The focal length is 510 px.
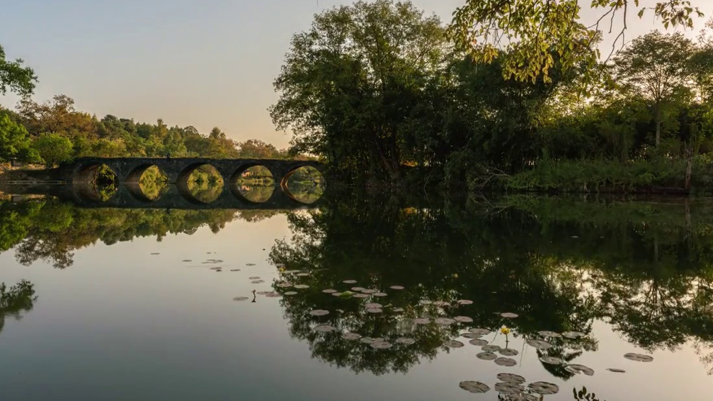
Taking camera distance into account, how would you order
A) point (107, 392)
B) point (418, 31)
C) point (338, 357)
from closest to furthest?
point (107, 392), point (338, 357), point (418, 31)

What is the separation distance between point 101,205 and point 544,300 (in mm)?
20216

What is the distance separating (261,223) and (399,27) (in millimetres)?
24945

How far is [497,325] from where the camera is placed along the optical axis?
4.37 meters

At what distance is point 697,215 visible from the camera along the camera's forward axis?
13.9 metres

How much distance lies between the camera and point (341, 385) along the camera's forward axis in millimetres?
3213

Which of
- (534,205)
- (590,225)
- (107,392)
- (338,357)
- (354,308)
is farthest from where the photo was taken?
(534,205)

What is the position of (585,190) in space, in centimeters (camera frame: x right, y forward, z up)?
(1180, 2592, 54)

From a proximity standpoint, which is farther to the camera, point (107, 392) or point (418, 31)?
point (418, 31)

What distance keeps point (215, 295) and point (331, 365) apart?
2.46 m

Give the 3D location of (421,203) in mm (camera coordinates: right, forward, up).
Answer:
(2797, 21608, -107)

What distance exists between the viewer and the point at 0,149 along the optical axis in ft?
167

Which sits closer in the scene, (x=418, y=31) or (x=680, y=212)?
(x=680, y=212)

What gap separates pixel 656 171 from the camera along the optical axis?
24.5 meters

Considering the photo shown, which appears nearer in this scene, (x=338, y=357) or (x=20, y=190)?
(x=338, y=357)

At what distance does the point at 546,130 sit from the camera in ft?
88.4

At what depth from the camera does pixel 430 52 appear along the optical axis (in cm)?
3554

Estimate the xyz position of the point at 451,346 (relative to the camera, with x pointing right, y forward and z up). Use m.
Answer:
(0.72, 3.85, -1.11)

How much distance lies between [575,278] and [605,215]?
910 cm

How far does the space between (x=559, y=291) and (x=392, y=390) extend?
316 centimetres

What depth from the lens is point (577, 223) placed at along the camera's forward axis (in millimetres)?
12420

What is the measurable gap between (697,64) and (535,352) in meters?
28.4

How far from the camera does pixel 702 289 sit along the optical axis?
18.4 feet
